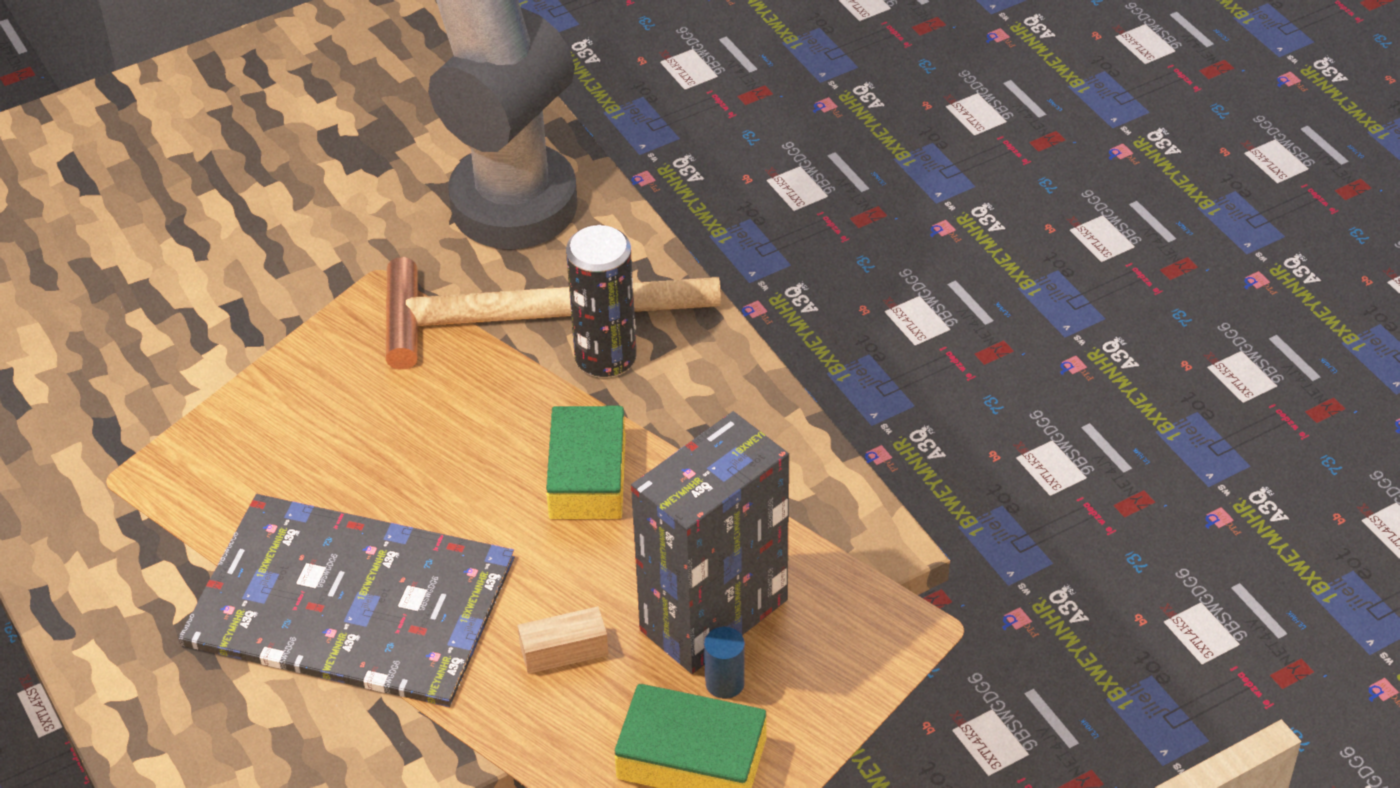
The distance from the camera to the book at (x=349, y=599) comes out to 1.93m.
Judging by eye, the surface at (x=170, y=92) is 2.37m from the camera.
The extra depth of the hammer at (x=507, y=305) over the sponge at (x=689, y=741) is 0.33m.
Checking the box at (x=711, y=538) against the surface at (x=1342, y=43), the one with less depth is the box at (x=711, y=538).
